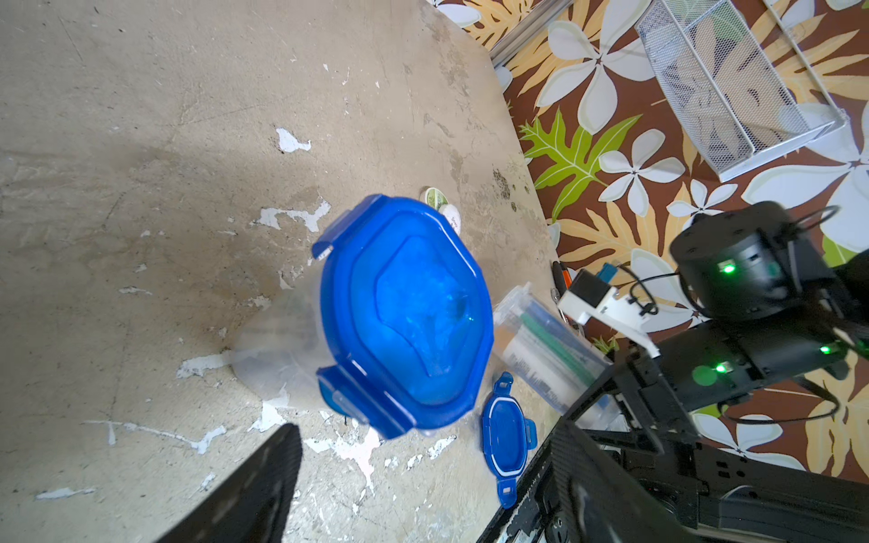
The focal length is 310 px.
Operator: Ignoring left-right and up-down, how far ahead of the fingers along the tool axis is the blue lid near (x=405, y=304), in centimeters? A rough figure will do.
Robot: About 3cm.
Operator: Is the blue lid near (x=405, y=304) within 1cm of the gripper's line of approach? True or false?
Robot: False.
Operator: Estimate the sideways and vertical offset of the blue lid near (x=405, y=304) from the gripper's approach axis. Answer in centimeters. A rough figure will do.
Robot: 1cm to the left, 3cm up.
